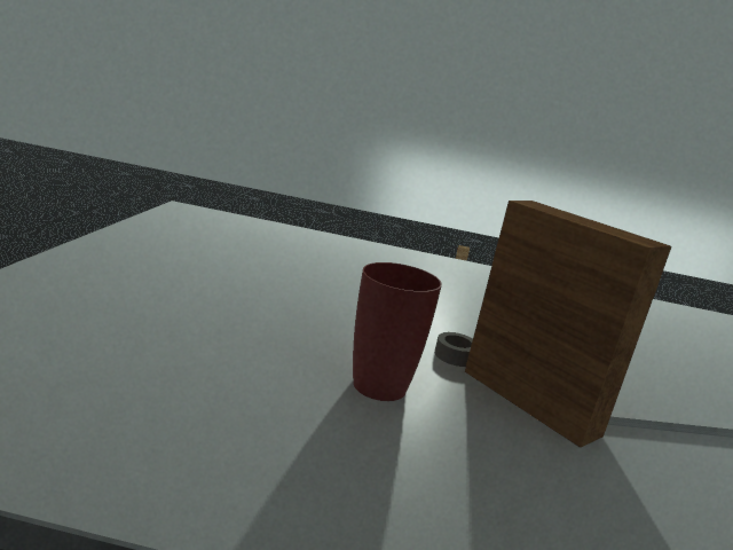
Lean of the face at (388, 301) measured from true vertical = 1°
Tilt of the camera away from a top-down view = 71°
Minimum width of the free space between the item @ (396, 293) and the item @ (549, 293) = 75 mm
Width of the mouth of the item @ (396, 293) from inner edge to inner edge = 71 mm
